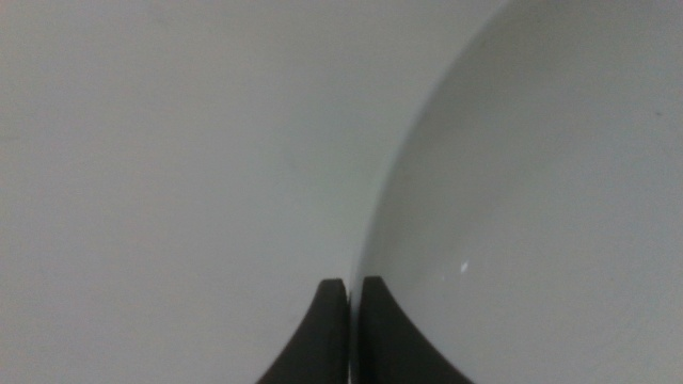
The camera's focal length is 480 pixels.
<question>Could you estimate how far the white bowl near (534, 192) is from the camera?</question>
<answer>143 millimeters</answer>
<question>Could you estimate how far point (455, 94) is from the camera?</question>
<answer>145 millimeters</answer>
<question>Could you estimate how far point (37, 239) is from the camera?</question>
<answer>186 millimeters</answer>
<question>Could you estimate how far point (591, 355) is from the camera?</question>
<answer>149 millimeters</answer>
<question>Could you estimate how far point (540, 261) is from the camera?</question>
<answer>145 millimeters</answer>
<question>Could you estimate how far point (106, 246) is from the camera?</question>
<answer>190 millimeters</answer>
